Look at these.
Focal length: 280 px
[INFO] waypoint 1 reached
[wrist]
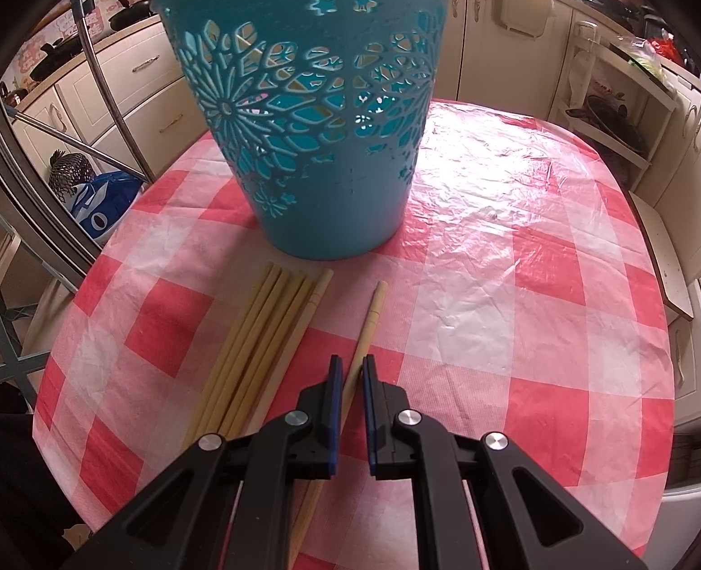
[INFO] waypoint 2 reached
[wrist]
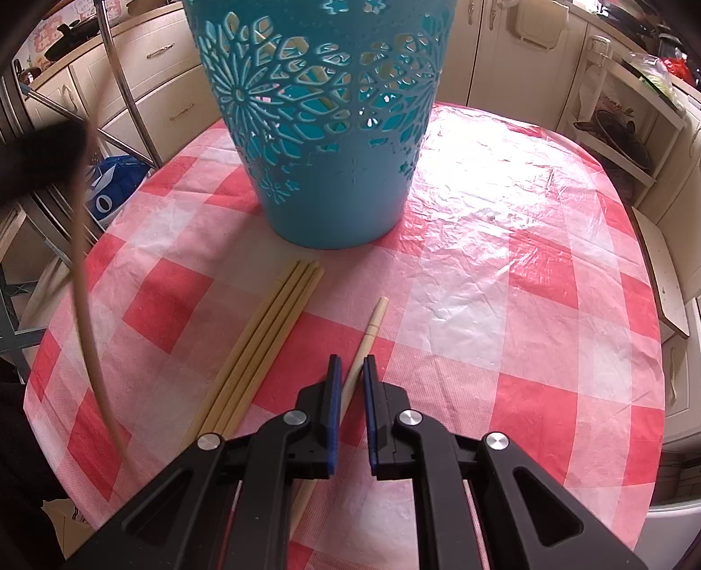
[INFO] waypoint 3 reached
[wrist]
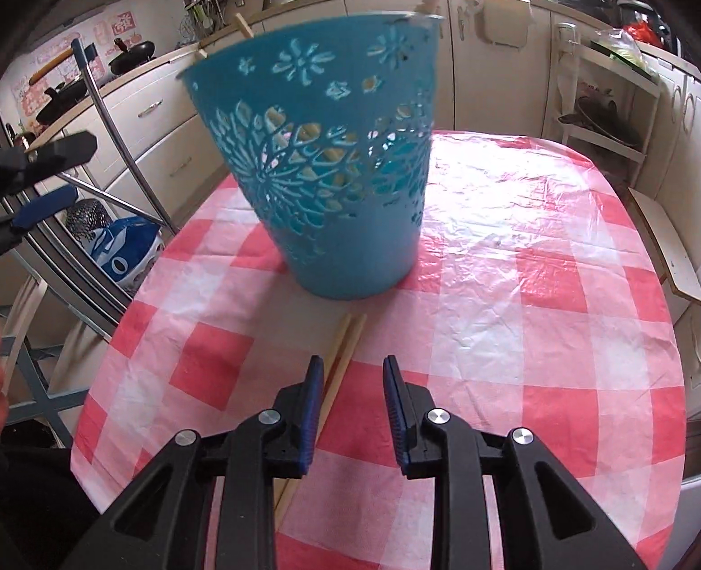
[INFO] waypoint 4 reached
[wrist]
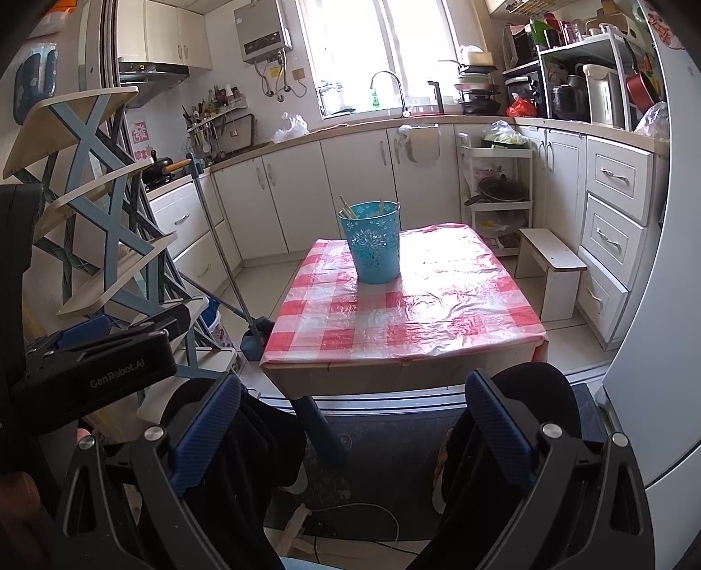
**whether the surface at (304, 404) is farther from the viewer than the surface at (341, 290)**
Nope

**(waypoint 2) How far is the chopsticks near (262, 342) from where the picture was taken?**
Approx. 134 millimeters

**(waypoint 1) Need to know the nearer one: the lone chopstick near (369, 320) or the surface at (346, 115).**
The surface at (346, 115)

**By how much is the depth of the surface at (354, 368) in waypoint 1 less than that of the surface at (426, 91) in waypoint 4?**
1482 millimeters

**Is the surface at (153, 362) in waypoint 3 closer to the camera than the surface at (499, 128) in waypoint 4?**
Yep

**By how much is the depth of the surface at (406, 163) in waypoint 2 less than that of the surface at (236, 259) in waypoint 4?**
1679 millimeters

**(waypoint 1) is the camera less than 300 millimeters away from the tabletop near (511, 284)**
Yep

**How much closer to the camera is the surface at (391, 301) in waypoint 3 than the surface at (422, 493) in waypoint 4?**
353 millimeters

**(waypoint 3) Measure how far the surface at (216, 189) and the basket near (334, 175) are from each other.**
Approx. 284 millimeters

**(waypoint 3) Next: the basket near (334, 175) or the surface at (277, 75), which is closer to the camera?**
The surface at (277, 75)

